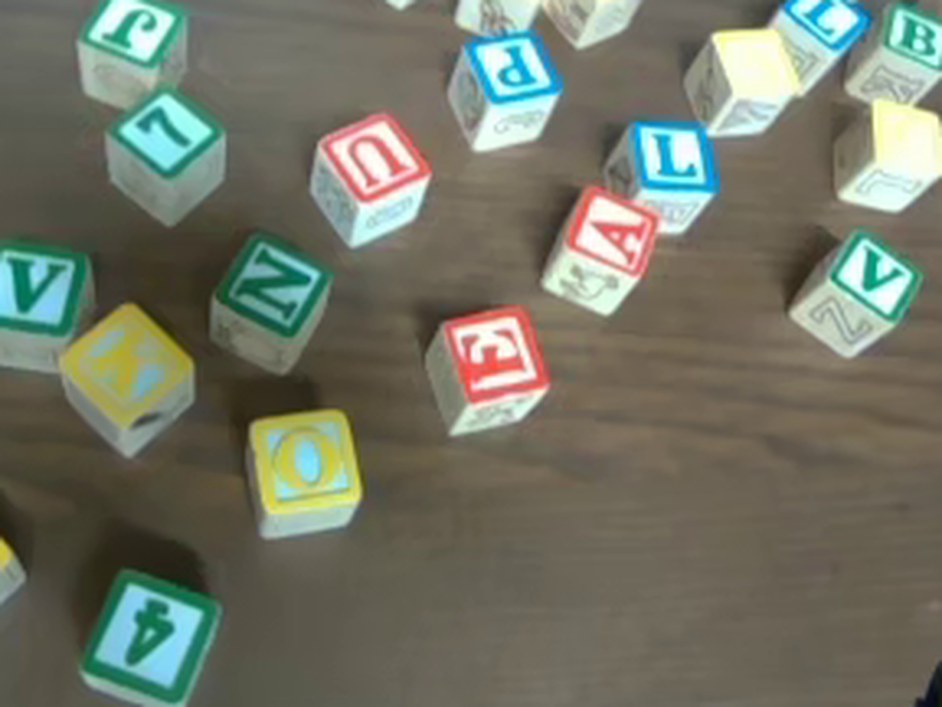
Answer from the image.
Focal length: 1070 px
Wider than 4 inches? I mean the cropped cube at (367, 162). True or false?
false
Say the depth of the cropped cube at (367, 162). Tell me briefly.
The camera is 14.5 inches from the cropped cube at (367, 162).
